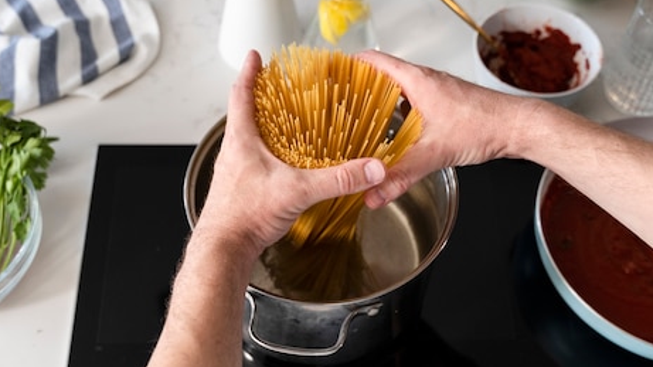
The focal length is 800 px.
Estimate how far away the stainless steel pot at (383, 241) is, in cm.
76.8
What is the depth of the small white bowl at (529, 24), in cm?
100.0
